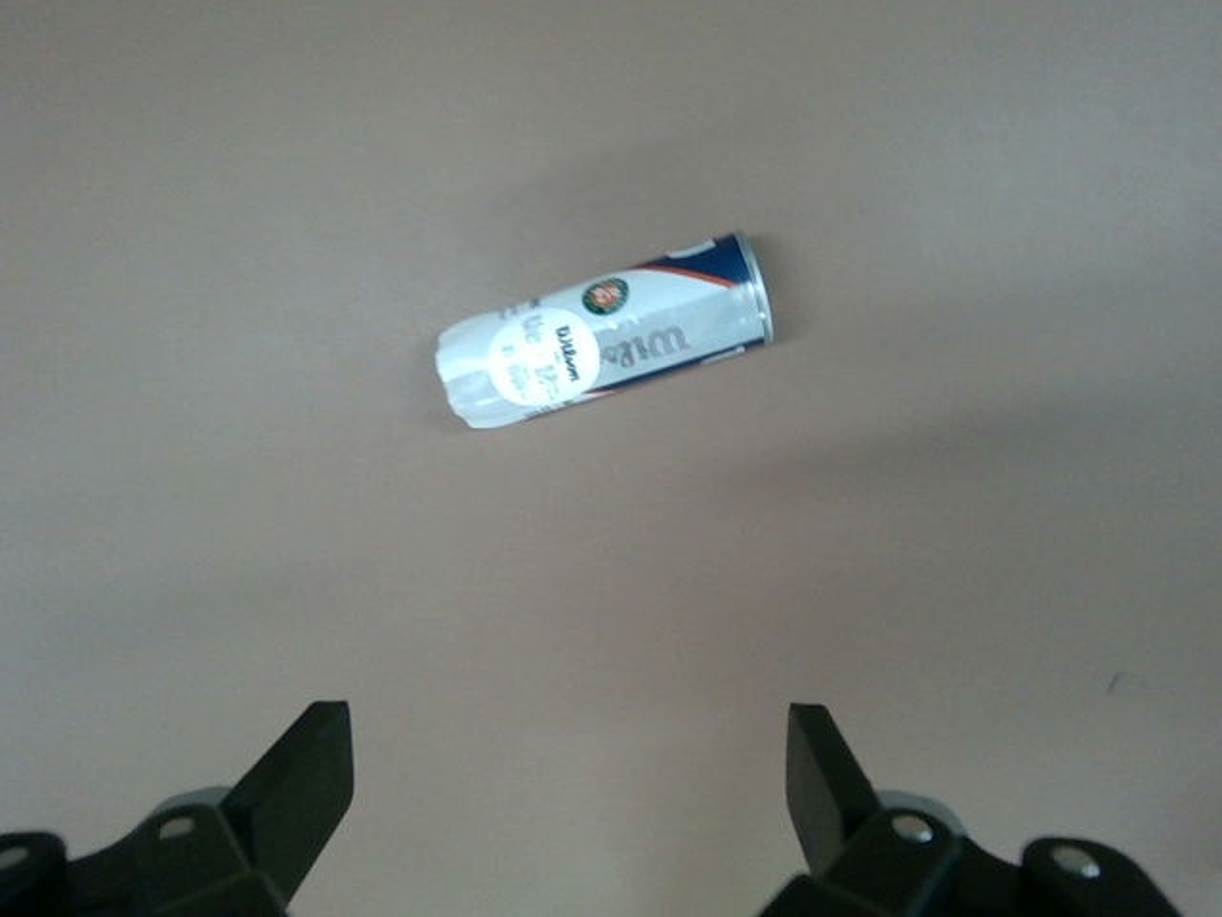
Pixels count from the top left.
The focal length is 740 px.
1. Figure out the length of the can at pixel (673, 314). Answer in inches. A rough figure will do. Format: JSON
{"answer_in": 8}
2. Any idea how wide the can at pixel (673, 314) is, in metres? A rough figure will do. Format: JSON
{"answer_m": 0.07}
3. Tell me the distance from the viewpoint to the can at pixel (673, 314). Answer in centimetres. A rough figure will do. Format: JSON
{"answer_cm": 45}
